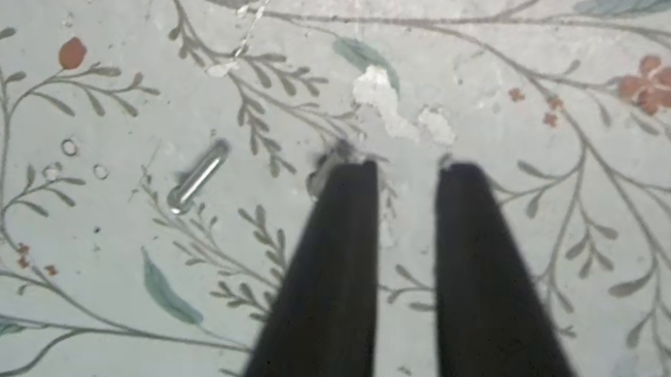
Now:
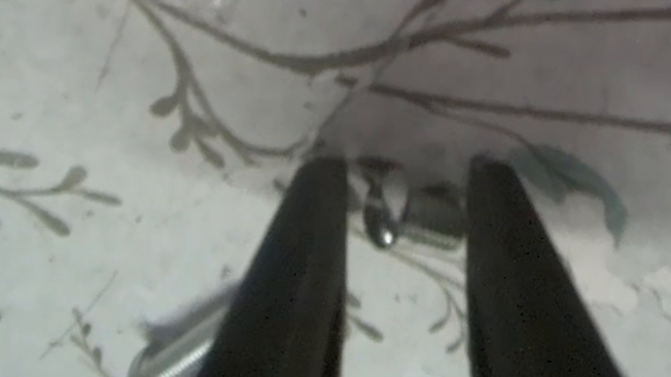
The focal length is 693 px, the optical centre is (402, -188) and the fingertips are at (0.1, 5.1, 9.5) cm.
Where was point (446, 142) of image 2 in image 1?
[303, 41]
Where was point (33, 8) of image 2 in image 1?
out of view
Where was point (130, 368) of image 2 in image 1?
[171, 205]
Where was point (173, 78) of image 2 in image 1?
[177, 18]
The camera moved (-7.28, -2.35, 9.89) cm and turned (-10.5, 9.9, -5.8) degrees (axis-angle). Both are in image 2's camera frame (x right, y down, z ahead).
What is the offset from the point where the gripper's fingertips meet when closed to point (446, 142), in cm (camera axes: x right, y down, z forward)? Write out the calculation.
Same point in image 1: (303, 41)
Lens distortion: small
Corrected for the turn = (303, 41) rotated by (10.5, -9.9, 5.8) degrees = (167, -104)
Parallax in x = 167 - 446 = -279 px
Pixels from centre = 167 - 402 = -235 px
Depth = (focal length · move right - pixels from centre · move ahead) / parallax = (693 · (-7.28) - (-235) · 9.89) / (-279) = (-5045.04 - (-2324.15)) / (-279) = -2720.89 / (-279) = 9.8 cm
Right of the camera ≈ 0.6 cm
Down from the camera ≈ 4.4 cm
From the fingertips = (right, down, depth) - fingertips = (0.6, 4.4, 9.8) - (0.1, 5.1, 9.5) = (0.5, -0.7, 0.3) cm
Between the fingers? maybe
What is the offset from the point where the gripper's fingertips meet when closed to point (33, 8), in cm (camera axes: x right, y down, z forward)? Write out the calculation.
Same point in image 1: out of view, so can't triangulate
Depth by eye ≈ 9.4 cm
Right of the camera = (x - centre x) · depth / focal length = (33 - 402) · 9.4 / 693 = -5.0 cm
Down from the camera = (y - centre y) · depth / focal length = (8 - (-188)) · 9.4 / 693 = 2.7 cm
From the fingertips = (right, down, depth) - fingertips = (-5.0, 2.7, 9.4) - (0.1, 5.1, 9.5) = (-5.1, -2.4, -0.1) cm
Between the fingers? no
